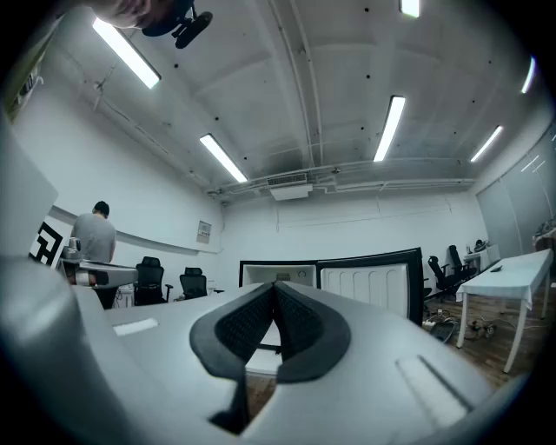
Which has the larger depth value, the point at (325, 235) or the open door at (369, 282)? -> Looks like the point at (325, 235).
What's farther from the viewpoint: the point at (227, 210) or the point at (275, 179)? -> My answer is the point at (227, 210).
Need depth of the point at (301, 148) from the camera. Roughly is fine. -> Roughly 8 ft from the viewpoint.
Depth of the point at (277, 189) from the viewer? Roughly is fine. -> Approximately 9 ft.
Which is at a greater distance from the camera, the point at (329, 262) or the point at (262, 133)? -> That's the point at (262, 133).
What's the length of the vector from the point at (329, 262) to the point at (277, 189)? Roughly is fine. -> approx 8 ft
